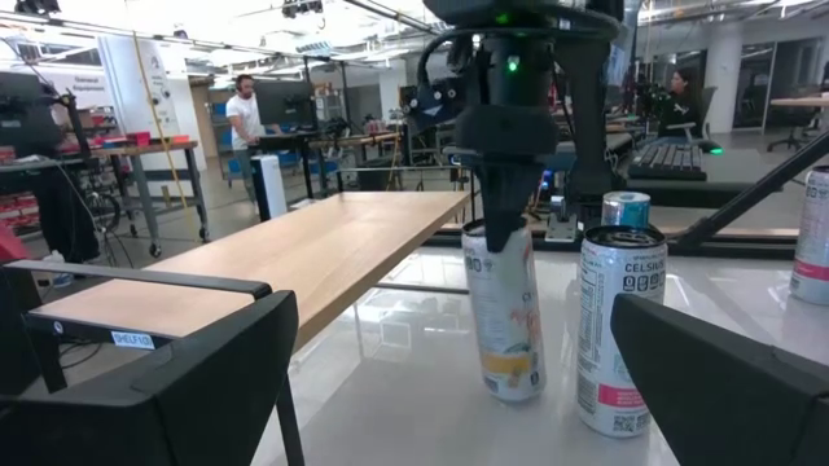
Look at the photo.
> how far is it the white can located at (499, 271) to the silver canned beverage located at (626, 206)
About 10.8 centimeters apart.
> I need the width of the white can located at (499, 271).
Looks like 5.3 centimeters.
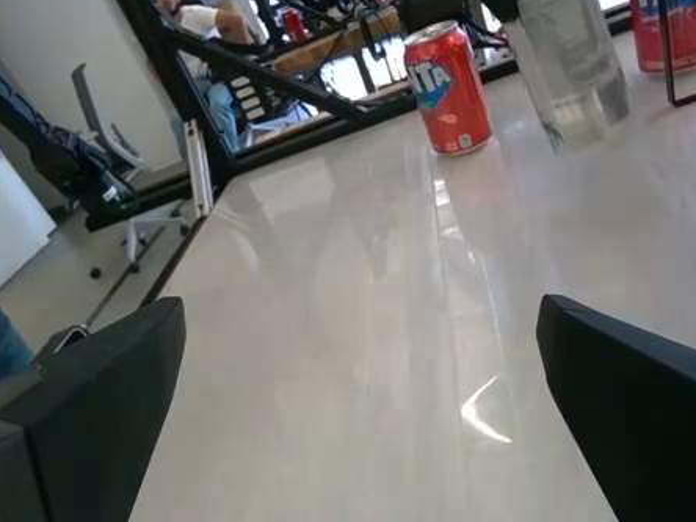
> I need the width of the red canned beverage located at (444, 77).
Looks like 6.3 centimeters.
